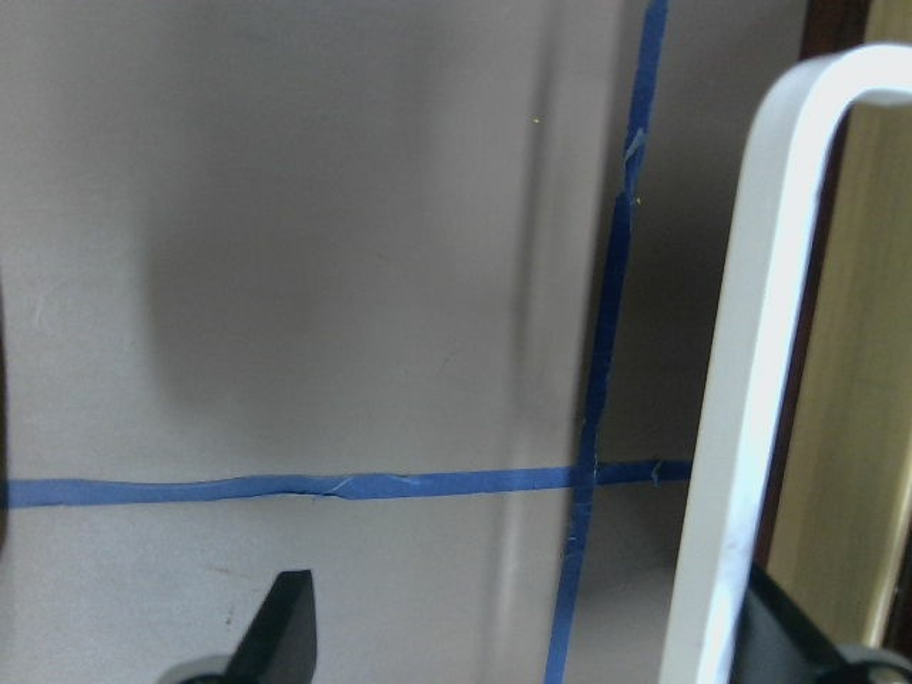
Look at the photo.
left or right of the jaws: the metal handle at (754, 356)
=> right
